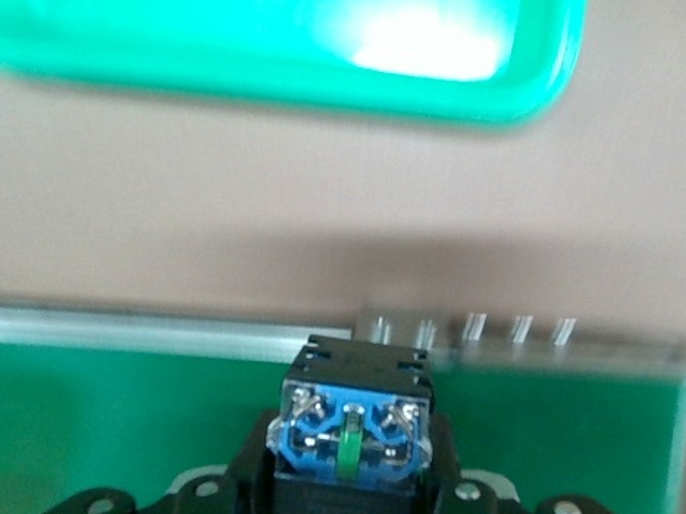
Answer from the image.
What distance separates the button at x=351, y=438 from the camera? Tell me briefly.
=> 0.126 m or so.
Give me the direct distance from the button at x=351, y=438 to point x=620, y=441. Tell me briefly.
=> The distance is about 0.104 m.
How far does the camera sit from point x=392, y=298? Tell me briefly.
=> Estimated at 0.251 m.
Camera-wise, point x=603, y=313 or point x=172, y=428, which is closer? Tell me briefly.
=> Should be point x=172, y=428.
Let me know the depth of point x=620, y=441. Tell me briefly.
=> Somewhere near 0.178 m.
